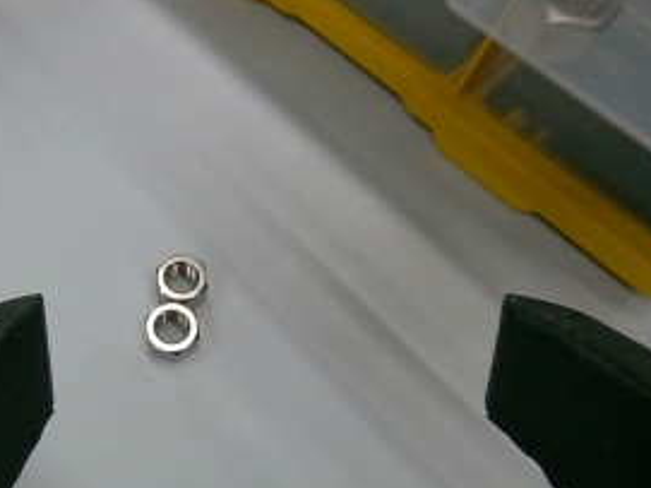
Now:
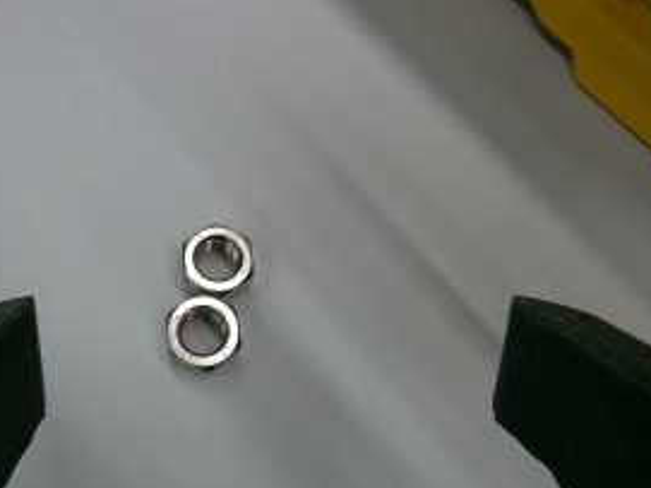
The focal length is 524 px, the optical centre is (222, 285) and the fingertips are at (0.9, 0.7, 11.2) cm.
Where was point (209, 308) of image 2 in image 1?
[175, 311]
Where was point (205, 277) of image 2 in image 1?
[172, 290]
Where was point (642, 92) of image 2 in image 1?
[480, 155]
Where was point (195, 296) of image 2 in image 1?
[165, 304]
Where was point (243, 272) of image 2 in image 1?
[200, 286]
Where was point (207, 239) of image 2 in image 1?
[174, 264]
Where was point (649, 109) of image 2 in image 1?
[487, 166]
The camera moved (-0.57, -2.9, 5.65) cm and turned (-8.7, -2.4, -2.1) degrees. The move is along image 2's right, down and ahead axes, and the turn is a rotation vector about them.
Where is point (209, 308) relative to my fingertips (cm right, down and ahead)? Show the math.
Same point in image 1: (175, 311)
Lens distortion: small
Without the rotation = (175, 311) rotated by (8.7, 2.4, 2.1) degrees = (197, 230)
Disparity in y = 230 − 308 = -78 px
Pixels from centre = 230 − 285 = -55 px
Depth = (focal length × move down − pixels from centre × move ahead) ÷ disparity = (524 × (-2.9) − (-55) × 5.65) ÷ (-78) = (-1519.6 − (-310.75)) ÷ (-78) = -1208.85 ÷ (-78) = 15.5 cm
Right of the camera = (x − centre x) × depth ÷ focal length = (209 − 222) × 15.5 ÷ 524 = -0.4 cm
Down from the camera = (y − centre y) × depth ÷ focal length = (308 − 285) × 15.5 ÷ 524 = 0.7 cm
From the fingertips = (right, down, depth) − fingertips = (-0.4, 0.7, 15.5) − (0.9, 0.7, 11.2) = (-1.3, 0.0, 4.3) cm
Between the fingers? no
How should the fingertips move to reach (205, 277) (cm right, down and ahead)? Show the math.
Same point in image 1: (172, 290)
Lens distortion: small
Without the rotation = (172, 290) rotated by (8.7, 2.4, 2.1) degrees = (195, 209)
Disparity in y = 209 − 277 = -68 px
Pixels from centre = 209 − 285 = -76 px
Depth = (focal length × move down − pixels from centre × move ahead) ÷ disparity = (524 × (-2.9) − (-76) × 5.65) ÷ (-68) = (-1519.6 − (-429.4)) ÷ (-68) = -1090.2 ÷ (-68) = 16.0 cm
Right of the camera = (x − centre x) × depth ÷ focal length = (205 − 222) × 16.0 ÷ 524 = -0.5 cm
Down from the camera = (y − centre y) × depth ÷ focal length = (277 − 285) × 16.0 ÷ 524 = -0.2 cm
From the fingertips = (right, down, depth) − fingertips = (-0.5, -0.2, 16.0) − (0.9, 0.7, 11.2) = (-1.4, -0.9, 4.8) cm
Between the fingers? no
